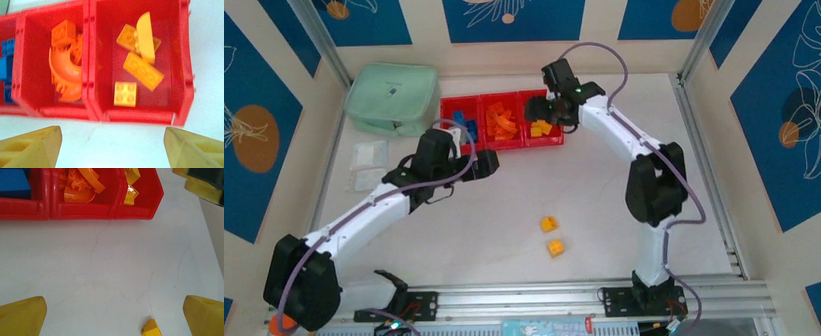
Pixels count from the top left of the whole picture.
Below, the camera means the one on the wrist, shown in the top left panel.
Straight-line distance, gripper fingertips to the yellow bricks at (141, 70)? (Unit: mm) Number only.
138
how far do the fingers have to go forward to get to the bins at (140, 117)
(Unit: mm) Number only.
82
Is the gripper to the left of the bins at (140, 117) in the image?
Yes
